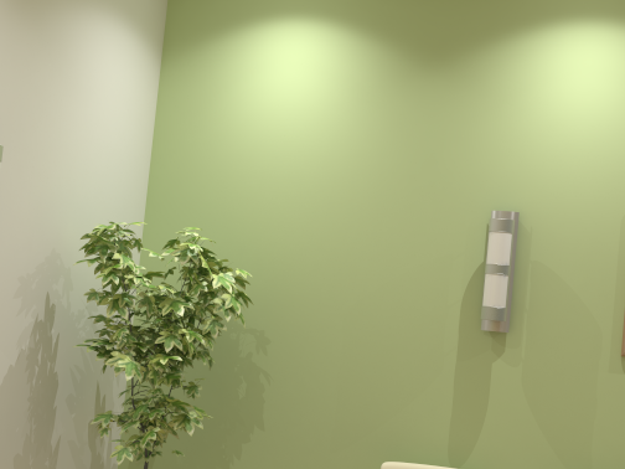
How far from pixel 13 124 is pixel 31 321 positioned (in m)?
0.88

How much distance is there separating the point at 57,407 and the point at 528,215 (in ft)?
7.94

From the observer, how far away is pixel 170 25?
598 cm

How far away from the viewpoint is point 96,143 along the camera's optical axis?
538cm

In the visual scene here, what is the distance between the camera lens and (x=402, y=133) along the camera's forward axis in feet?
18.1

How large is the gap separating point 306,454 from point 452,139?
5.66 ft

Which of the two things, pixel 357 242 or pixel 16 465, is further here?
pixel 357 242

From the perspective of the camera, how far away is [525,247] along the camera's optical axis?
17.3 feet

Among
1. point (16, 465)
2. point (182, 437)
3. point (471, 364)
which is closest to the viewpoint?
point (16, 465)

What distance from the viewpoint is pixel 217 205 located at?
5782mm

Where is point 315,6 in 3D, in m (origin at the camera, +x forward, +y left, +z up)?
(5.74, -0.02, 1.18)

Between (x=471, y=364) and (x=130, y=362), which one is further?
(x=471, y=364)

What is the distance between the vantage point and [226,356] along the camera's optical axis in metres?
5.67

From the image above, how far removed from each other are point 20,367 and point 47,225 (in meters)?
0.65

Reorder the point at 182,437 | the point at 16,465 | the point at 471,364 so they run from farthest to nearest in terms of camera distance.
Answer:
the point at 182,437 > the point at 471,364 > the point at 16,465

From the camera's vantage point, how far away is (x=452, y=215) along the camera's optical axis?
5.39m

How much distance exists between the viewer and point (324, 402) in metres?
5.48

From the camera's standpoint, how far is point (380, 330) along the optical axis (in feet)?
17.8

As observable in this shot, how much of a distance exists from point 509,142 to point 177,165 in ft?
5.76

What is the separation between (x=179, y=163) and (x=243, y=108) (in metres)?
0.45

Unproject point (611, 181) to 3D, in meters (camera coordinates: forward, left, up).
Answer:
(5.17, -1.41, 0.25)

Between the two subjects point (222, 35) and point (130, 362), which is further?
point (222, 35)

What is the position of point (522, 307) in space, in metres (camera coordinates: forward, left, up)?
(5.23, -1.01, -0.35)
